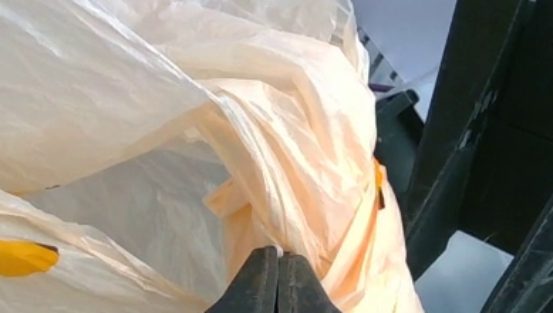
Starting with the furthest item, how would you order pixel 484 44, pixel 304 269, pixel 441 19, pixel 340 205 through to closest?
pixel 441 19 → pixel 484 44 → pixel 340 205 → pixel 304 269

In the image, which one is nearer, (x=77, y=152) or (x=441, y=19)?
(x=77, y=152)

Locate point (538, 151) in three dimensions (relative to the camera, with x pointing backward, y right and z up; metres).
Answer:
(-0.218, 0.093, 0.002)

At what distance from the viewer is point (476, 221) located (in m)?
0.24

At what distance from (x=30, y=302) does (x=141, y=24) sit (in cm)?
7.8

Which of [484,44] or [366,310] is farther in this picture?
[484,44]

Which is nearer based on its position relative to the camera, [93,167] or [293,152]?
[293,152]

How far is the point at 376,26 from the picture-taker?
772 millimetres

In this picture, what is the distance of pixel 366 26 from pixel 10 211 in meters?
0.68

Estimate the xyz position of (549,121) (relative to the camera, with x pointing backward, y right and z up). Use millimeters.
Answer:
(-214, 96, 12)

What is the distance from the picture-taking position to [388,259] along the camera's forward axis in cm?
16.4

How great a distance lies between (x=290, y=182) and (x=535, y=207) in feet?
0.40

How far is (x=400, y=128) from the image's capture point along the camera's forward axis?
0.47 meters

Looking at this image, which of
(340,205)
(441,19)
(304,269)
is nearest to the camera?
(304,269)

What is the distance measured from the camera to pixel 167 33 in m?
0.17

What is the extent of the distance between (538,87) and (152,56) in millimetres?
135

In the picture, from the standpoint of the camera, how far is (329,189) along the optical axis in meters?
0.15

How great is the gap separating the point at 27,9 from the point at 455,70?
0.445 feet

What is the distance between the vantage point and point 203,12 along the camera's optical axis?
0.555 ft

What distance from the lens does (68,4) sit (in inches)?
6.38

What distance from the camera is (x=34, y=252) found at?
0.484 ft

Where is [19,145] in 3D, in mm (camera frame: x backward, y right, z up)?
(-166, -69, 3)
